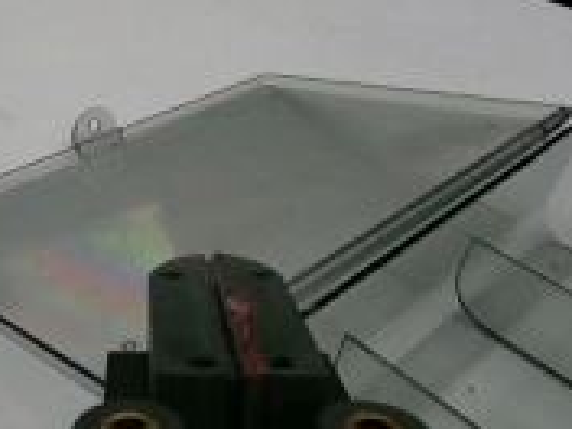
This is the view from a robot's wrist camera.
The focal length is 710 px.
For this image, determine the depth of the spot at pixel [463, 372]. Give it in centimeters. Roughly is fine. Its depth is about 20 cm.
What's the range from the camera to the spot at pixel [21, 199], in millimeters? 222 mm or so.
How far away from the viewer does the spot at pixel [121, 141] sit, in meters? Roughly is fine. About 0.26 m.
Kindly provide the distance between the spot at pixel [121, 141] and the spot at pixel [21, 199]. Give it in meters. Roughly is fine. About 0.05 m apart.
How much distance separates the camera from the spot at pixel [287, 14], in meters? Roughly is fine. Roughly 0.39 m.
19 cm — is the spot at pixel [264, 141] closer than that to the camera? no
